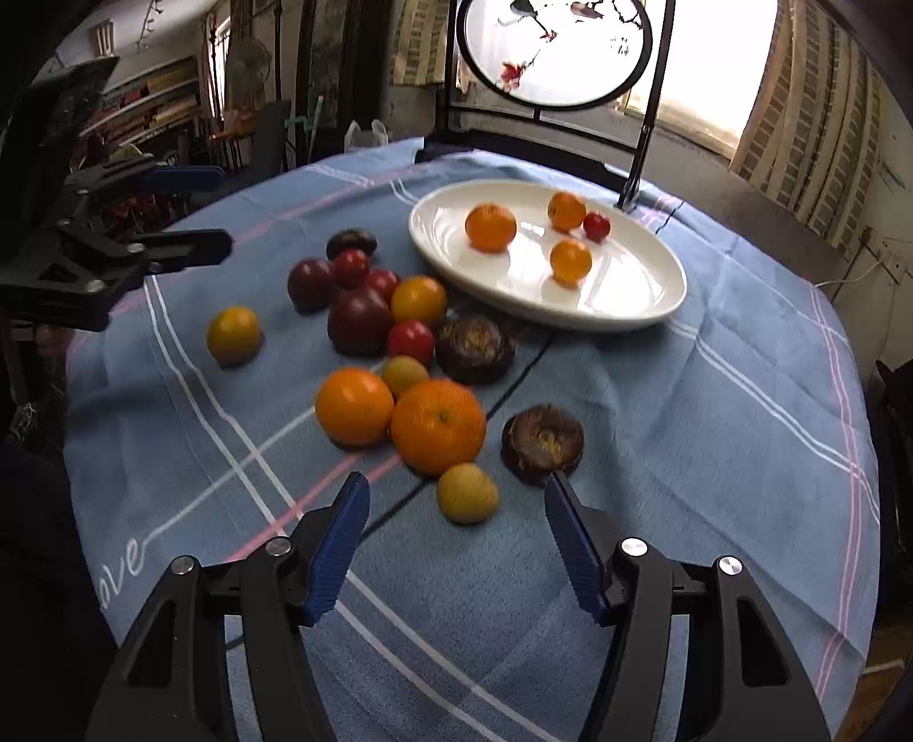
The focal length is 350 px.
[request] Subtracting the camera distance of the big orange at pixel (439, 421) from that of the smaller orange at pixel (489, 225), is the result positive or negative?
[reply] positive
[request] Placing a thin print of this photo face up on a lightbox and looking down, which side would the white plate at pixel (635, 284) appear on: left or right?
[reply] right
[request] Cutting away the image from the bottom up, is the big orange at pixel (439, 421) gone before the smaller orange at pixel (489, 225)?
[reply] yes
